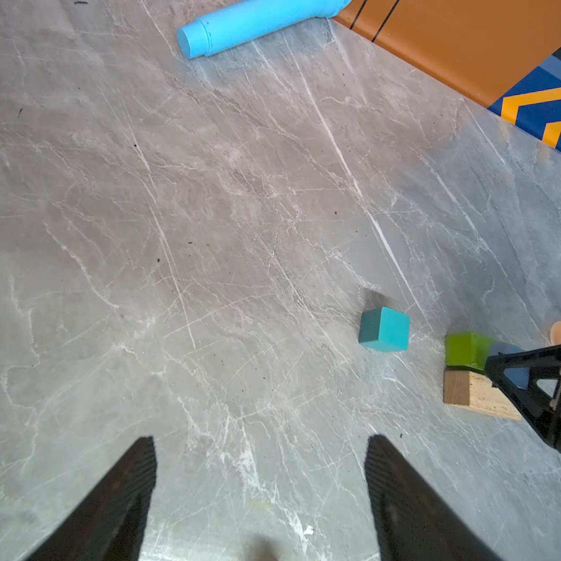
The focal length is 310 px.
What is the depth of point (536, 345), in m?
0.357
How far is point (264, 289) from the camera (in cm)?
28.2
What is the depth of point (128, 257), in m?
0.255
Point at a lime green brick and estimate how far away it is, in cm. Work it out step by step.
Position in the image: (468, 347)
Opposite edges: (465, 368), (472, 332)
Size in the image = sqrt((472 - 465)**2 + (368 - 332)**2) = 37 px
Real size ~ 3.2 cm
Distance = focal length * real size / size in the image = 310 * 3.2 / 37 = 26.8 cm
